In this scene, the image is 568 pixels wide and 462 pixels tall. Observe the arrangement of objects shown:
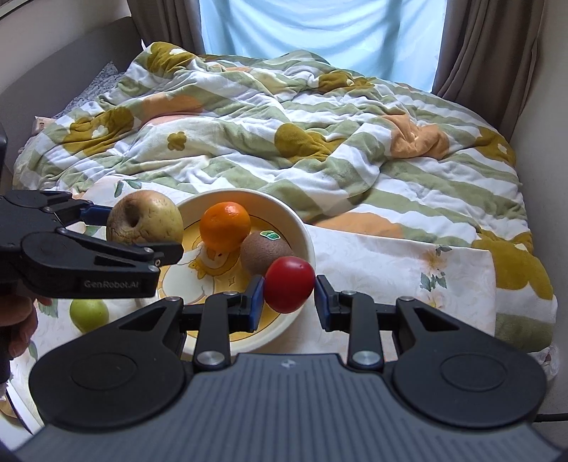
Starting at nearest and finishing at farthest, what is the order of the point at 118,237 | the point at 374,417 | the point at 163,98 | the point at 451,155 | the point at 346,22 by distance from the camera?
the point at 374,417, the point at 118,237, the point at 451,155, the point at 163,98, the point at 346,22

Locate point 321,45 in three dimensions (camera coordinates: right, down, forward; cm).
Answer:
(17.3, -88.1, 113.4)

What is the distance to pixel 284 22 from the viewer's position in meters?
1.093

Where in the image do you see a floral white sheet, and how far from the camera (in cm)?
[391, 263], 28.7 cm

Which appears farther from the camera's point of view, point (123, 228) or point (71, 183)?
point (71, 183)

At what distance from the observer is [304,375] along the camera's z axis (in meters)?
0.052

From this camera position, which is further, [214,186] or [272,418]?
[214,186]

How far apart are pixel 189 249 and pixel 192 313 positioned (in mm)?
222

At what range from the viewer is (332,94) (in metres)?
0.876

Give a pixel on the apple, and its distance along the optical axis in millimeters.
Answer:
[145,222], 186 millimeters

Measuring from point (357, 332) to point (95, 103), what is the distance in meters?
1.216

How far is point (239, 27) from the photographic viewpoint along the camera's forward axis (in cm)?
117.4

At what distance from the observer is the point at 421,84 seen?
1109 mm

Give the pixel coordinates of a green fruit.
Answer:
[89,315]

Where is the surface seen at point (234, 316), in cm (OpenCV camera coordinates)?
(-2.0, 3.6, 9.2)

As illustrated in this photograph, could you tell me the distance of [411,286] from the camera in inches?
10.34

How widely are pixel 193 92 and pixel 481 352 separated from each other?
92.6 cm

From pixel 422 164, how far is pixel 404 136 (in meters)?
0.094

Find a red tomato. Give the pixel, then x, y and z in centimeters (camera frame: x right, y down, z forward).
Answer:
(289, 283), at (0.1, 3.2, 12.8)

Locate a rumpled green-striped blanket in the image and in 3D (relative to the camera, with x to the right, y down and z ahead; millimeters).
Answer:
(284,124), at (-7, -244, 664)

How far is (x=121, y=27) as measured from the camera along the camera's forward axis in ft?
3.249

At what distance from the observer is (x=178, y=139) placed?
2.255 feet
